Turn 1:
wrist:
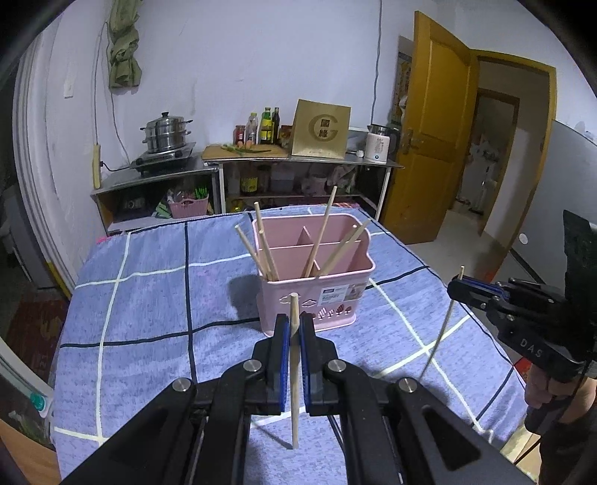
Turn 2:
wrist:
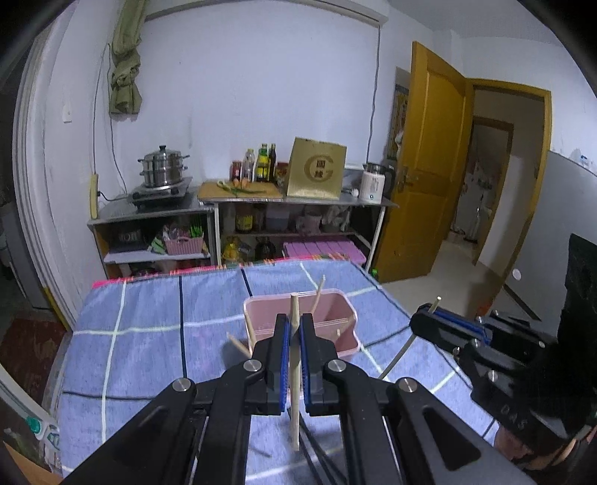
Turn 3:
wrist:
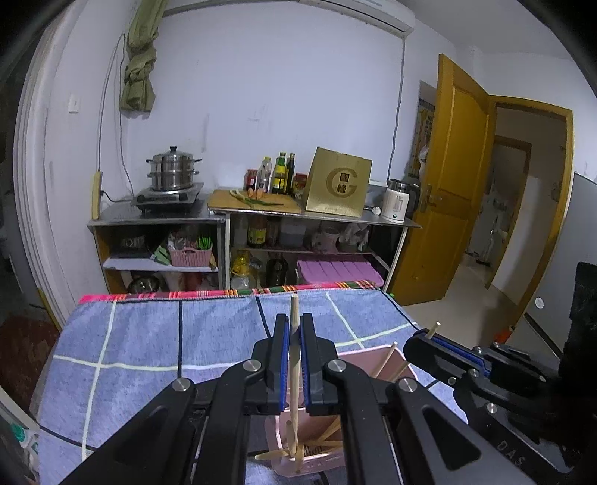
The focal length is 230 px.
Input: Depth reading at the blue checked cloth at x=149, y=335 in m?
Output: Roughly 0.338 meters.
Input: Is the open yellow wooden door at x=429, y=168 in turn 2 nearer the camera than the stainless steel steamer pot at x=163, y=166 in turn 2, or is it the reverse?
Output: The stainless steel steamer pot.
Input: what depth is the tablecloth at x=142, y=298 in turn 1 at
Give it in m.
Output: Roughly 0.335 meters.
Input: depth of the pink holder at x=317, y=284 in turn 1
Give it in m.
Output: Roughly 0.270 meters.
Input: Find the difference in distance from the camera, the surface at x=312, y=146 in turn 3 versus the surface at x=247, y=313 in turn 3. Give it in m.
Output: Roughly 0.910 meters.
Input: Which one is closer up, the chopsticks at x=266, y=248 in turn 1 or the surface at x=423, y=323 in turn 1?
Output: The chopsticks at x=266, y=248 in turn 1.
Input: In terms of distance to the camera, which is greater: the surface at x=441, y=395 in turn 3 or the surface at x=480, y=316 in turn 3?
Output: The surface at x=480, y=316 in turn 3.
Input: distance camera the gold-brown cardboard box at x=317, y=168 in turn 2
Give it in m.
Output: Roughly 1.120 meters.
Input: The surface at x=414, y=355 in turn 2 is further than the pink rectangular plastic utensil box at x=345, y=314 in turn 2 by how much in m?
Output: Roughly 0.071 meters.
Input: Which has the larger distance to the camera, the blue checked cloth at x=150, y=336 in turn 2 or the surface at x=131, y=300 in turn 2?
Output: The surface at x=131, y=300 in turn 2.
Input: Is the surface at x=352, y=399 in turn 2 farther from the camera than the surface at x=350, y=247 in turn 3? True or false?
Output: False.
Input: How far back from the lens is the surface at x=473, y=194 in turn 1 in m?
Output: Roughly 2.899 meters.
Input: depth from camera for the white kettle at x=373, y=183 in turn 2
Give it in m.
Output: Roughly 1.253 meters.
